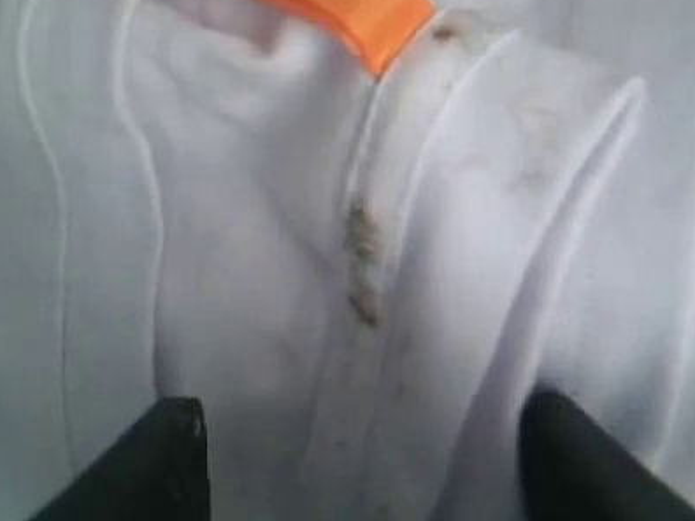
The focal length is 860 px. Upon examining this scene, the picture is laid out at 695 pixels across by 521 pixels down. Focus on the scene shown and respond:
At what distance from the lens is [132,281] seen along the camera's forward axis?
0.438ft

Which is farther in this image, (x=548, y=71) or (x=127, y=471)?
(x=548, y=71)

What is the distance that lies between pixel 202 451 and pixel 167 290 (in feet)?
0.091

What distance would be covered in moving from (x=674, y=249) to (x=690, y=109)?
0.020 meters

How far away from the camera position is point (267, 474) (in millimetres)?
126

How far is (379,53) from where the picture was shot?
0.116 m

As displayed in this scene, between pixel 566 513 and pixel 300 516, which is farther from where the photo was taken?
pixel 300 516

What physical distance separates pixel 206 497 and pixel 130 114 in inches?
2.34

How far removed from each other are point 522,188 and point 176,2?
0.063 meters

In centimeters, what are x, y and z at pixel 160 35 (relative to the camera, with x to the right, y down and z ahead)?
(-2.9, -3.5, 13.4)

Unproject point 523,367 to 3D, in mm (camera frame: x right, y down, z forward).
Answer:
(23, 14, 113)

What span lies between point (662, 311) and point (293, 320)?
5.0cm

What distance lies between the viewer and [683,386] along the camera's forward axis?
11.7cm

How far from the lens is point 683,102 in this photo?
0.119 meters

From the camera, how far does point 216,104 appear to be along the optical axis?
5.20 inches

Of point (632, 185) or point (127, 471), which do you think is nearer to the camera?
point (127, 471)

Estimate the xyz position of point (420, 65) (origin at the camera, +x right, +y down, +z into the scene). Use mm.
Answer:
(10, -27, 117)

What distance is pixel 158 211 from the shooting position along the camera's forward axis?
0.436 feet

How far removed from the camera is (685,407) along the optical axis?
0.117m

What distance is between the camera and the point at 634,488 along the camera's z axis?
0.091 metres
